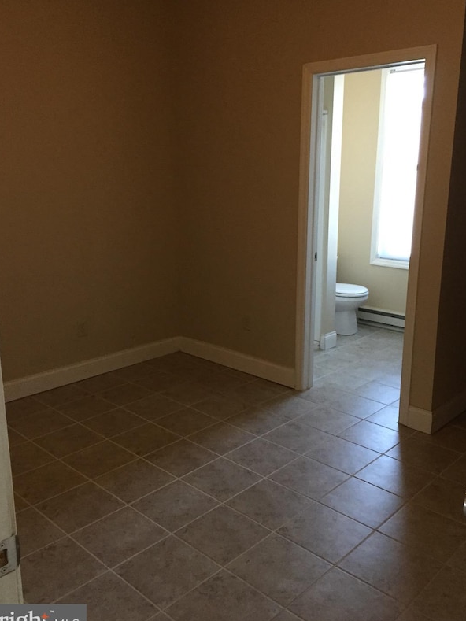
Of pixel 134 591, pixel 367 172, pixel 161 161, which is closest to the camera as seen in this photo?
pixel 134 591

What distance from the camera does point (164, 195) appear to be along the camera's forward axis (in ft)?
14.6

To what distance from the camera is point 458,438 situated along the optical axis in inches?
128

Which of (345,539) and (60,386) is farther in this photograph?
(60,386)

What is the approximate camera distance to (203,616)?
6.56 ft

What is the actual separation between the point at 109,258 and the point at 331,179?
1.88 m

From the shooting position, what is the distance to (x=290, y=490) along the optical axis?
9.06 ft

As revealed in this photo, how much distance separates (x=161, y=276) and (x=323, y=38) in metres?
2.14

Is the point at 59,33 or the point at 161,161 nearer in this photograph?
the point at 59,33

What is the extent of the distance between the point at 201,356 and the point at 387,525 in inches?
94.2

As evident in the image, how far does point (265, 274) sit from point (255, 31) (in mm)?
1621

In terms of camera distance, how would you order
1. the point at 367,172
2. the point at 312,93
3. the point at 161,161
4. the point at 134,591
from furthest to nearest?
the point at 367,172
the point at 161,161
the point at 312,93
the point at 134,591

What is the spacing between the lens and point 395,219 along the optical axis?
540 cm

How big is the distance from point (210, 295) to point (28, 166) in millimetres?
1646

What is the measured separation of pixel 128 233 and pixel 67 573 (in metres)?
2.62

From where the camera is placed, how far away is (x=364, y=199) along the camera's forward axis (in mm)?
5556

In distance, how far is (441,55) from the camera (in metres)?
2.87

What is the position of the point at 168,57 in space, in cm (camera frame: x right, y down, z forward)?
(-49, -191, 423)

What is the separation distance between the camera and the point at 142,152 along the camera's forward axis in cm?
423

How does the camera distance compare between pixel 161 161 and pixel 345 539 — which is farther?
pixel 161 161

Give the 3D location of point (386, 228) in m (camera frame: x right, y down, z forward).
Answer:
(1.50, -0.80, 5.49)

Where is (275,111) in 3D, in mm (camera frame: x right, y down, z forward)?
(284, -1319, 3708)

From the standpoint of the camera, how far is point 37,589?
83.2 inches
